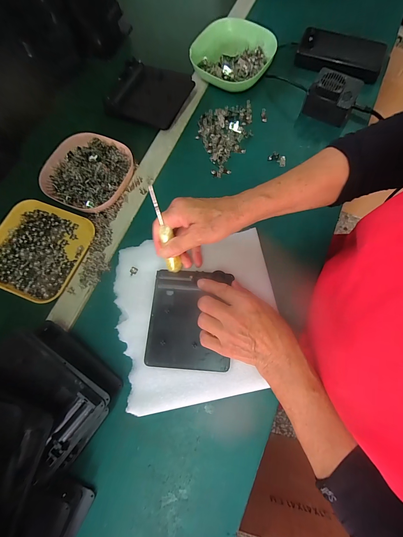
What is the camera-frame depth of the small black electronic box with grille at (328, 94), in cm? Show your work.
Edges: (342, 73), (321, 121)
True span across the line of sight ≈ 9.1 cm
Span in pixels = √((342 - 321)² + (121 - 73)²) = 52 px
Focal length ≈ 240 px
Depth = focal length · true span / span in pixels = 240 · 9.1 / 52 = 42.0 cm
